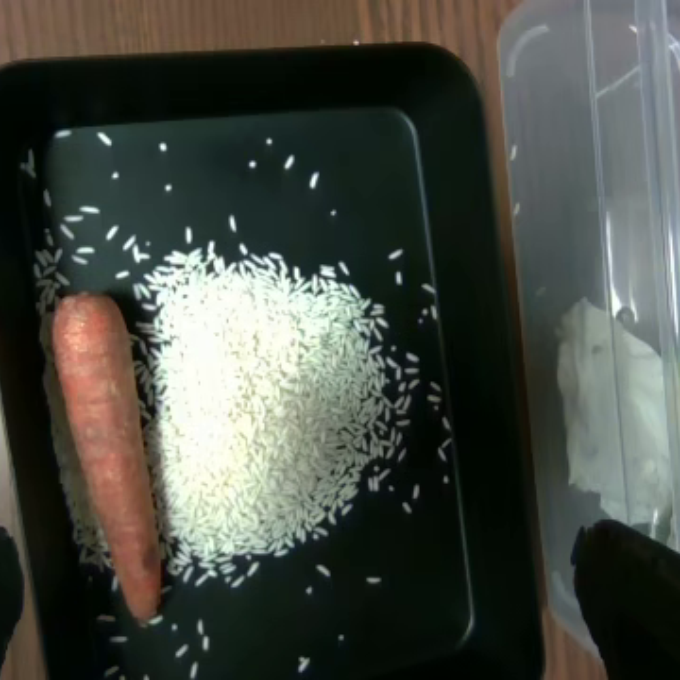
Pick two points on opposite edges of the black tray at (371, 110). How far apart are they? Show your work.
True span ≈ 18.9 cm
Edge pixels: (2, 393), (512, 348)
Span in the image = sqrt((512 - 2)^2 + (393 - 348)^2) = 512 px
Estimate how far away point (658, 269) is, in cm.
19.4
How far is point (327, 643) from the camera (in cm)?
26.9
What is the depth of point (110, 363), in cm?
22.0
